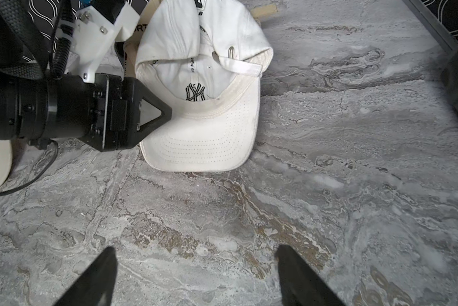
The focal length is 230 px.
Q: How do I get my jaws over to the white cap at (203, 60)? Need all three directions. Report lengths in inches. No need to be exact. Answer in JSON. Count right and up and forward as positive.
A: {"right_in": 0, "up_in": 1, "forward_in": 12}
